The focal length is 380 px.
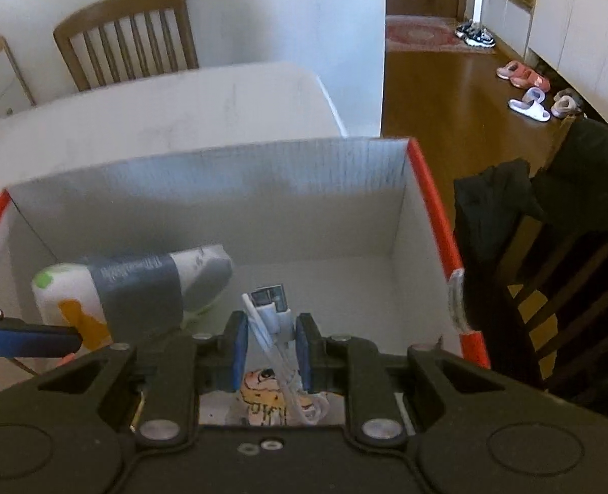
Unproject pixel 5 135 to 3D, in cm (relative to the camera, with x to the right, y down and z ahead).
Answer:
(-48.6, -18.1, 45.5)

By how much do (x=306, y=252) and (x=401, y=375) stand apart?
0.189 metres

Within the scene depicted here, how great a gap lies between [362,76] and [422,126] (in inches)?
21.12

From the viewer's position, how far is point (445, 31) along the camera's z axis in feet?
7.420

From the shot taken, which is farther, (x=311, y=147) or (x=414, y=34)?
(x=414, y=34)

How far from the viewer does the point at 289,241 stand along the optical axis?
10.31 inches

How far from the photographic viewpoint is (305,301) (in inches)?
10.26

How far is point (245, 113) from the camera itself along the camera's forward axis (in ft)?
1.341

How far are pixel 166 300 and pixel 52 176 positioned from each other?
116mm

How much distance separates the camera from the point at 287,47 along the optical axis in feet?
3.563

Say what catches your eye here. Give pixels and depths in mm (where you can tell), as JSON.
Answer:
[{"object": "small cartoon figure keychain", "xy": [265, 399], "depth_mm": 190}, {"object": "wooden chair", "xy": [129, 40], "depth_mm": 970}, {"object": "white USB charging cable", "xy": [268, 308]}]

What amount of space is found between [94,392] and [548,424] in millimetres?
87

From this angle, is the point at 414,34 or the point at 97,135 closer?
the point at 97,135

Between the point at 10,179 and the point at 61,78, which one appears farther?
the point at 61,78

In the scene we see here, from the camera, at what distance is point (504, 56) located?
205.5 cm

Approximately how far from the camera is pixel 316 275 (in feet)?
0.895

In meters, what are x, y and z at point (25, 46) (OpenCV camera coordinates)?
(-0.948, -0.691, 0.895)

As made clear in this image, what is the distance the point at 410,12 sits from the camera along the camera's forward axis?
7.755 feet
